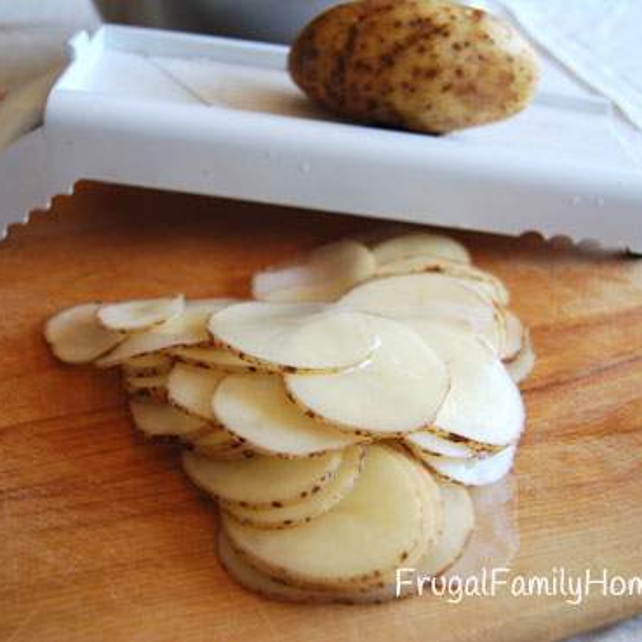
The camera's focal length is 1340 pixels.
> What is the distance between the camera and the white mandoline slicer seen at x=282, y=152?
55.5 cm
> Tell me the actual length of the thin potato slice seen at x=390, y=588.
7.7 cm
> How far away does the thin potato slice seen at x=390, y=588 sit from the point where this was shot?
43.0 cm
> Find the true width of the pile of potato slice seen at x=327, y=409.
16.4 cm
